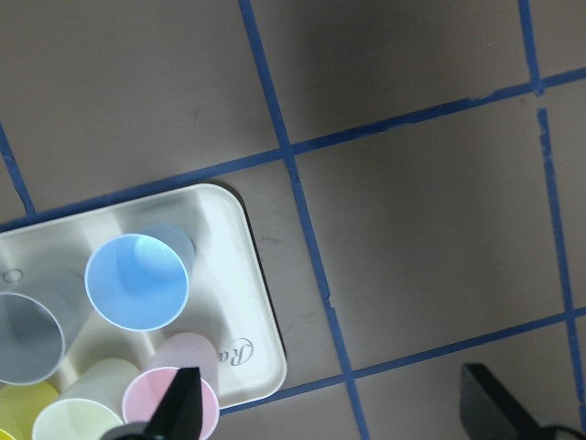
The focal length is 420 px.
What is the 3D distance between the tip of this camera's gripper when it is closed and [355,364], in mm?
302

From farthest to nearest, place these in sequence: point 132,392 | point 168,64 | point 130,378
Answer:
point 130,378, point 168,64, point 132,392

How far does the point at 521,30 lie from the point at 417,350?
32.2cm

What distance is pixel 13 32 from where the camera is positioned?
35.6cm

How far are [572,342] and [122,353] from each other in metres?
0.47

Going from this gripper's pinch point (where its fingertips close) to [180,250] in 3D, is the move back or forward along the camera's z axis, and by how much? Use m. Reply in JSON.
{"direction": "forward", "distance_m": 0.179}

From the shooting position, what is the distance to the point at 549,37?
0.39m

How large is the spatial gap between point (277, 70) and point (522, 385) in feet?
1.37

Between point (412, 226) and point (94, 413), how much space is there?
33.2 cm

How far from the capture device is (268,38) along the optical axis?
0.37 m

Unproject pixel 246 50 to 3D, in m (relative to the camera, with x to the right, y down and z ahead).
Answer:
(-0.043, -0.149, 0.372)

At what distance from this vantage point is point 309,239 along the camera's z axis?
1.352 ft

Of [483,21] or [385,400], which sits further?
[385,400]

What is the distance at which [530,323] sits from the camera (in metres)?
0.45

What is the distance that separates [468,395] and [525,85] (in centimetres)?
34.9

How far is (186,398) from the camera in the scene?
0.13 metres

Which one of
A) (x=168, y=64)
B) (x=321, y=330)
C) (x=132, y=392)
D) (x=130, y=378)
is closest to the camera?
(x=132, y=392)

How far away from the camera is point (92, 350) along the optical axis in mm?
417

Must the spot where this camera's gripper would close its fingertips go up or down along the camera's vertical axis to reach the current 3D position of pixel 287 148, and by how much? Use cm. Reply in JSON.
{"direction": "up", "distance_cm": 12.5}

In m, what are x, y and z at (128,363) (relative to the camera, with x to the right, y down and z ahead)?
(-0.164, 0.140, 0.418)

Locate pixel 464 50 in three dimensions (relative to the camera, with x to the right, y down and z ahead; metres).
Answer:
(0.153, -0.154, 0.383)

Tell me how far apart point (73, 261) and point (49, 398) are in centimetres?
13.2

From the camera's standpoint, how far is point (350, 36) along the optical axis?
14.74 inches

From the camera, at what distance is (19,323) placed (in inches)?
15.05

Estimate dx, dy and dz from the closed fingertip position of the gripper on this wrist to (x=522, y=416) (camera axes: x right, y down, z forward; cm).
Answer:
(4.7, -0.6, -4.9)

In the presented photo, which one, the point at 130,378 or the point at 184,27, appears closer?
the point at 184,27
